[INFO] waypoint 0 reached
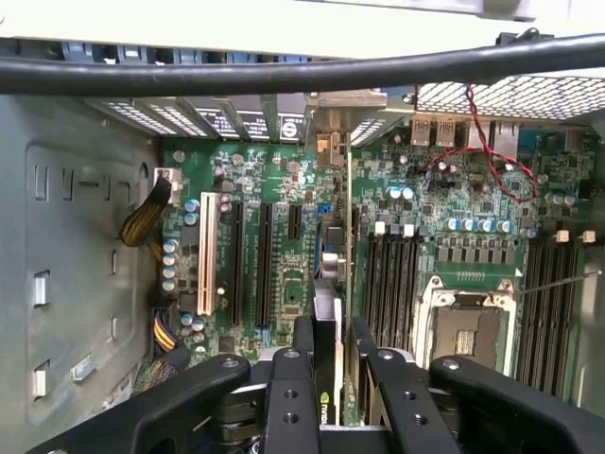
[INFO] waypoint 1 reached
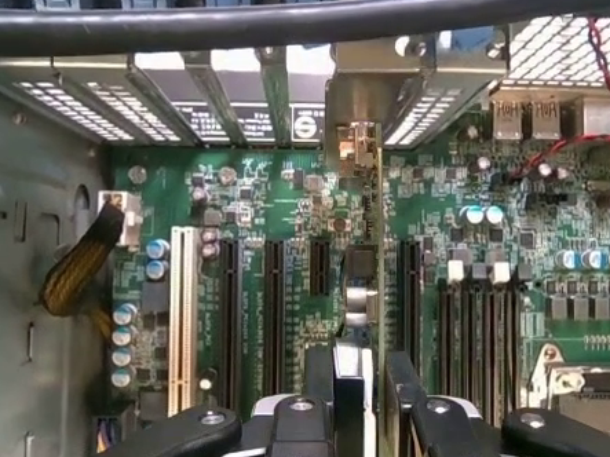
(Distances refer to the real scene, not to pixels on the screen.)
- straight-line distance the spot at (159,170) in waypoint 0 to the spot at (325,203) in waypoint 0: 11.6 centimeters
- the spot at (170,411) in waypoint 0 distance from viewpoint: 8.3 centimeters
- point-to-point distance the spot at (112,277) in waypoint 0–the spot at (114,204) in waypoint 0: 4.2 centimeters
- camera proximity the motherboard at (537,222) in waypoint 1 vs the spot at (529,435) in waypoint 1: the spot at (529,435) in waypoint 1
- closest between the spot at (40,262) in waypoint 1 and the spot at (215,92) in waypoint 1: the spot at (215,92) in waypoint 1
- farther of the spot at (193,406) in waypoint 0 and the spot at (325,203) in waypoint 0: the spot at (325,203) in waypoint 0
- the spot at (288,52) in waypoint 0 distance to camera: 11.7 centimeters
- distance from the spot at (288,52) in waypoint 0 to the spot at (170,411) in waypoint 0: 10.6 centimeters
